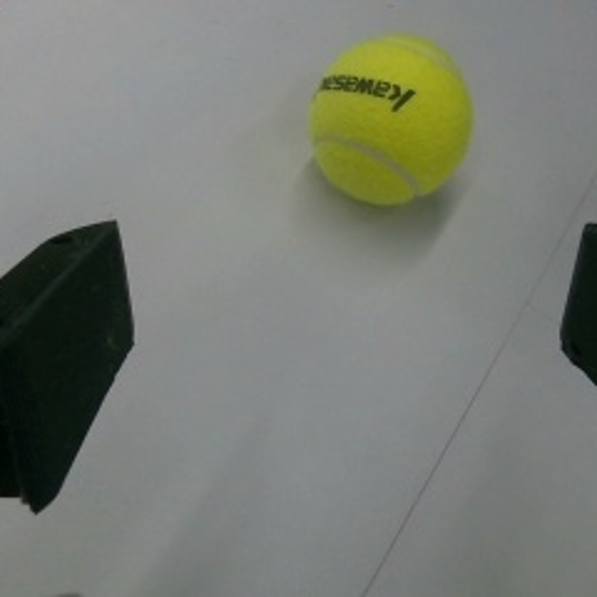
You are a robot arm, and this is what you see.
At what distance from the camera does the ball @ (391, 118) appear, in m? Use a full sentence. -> The distance from the camera to the ball @ (391, 118) is 0.195 m.
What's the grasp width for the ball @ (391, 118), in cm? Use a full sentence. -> Measured across, the ball @ (391, 118) comes to 6.3 cm.
